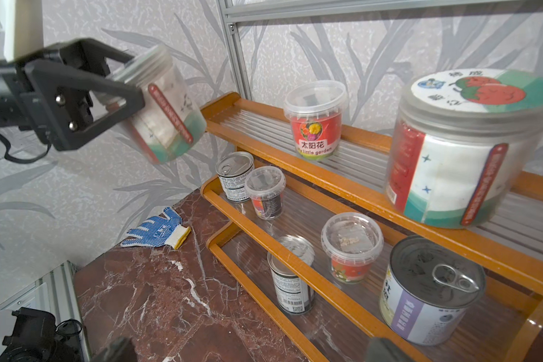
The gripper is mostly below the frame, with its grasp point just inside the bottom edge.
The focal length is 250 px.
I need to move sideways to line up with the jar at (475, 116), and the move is 5.2 in right.
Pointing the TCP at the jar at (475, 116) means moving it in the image up.
